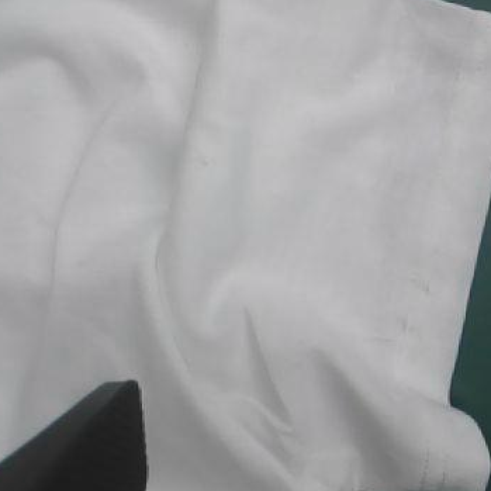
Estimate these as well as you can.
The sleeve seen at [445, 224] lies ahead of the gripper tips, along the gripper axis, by 14 cm.
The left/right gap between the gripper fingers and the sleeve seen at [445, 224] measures 5 cm to the right.
